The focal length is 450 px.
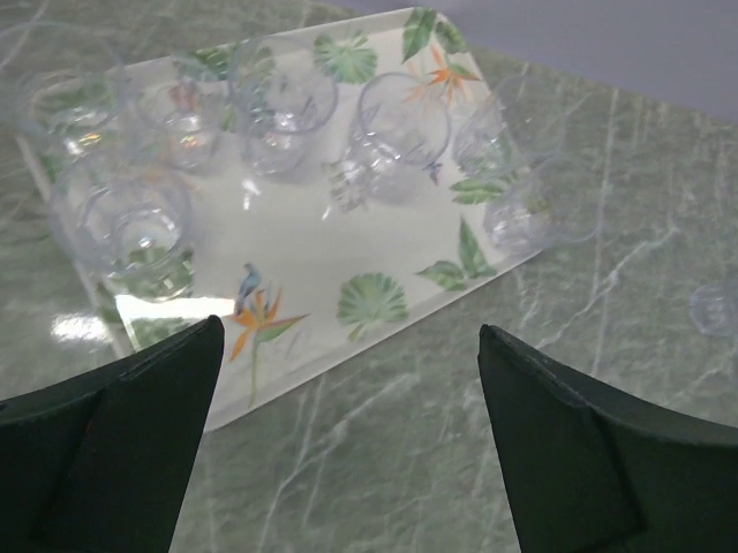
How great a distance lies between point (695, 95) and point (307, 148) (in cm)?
58.7

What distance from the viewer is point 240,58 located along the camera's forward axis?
0.428 m

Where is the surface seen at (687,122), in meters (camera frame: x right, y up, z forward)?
(0.471, 0.231, 0.656)

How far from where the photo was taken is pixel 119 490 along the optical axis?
0.089 metres

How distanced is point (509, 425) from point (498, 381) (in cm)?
1.3

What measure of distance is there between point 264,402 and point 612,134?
0.554 metres

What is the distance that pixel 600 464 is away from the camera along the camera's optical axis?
7.1 cm

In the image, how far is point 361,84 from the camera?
47.0cm

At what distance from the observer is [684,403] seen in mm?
546

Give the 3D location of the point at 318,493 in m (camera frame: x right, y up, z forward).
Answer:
(-0.042, -0.183, 0.383)

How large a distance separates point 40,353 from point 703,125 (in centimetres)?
86.8

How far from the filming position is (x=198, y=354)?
12.9cm

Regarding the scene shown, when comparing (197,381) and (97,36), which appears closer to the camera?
(197,381)

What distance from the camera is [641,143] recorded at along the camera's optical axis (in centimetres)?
61.2

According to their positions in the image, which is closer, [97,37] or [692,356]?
[97,37]

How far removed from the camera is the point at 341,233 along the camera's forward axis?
42.8 cm

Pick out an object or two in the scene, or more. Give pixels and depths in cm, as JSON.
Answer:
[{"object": "tray", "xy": [334, 248], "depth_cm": 42.3}]

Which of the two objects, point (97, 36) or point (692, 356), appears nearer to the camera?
point (97, 36)
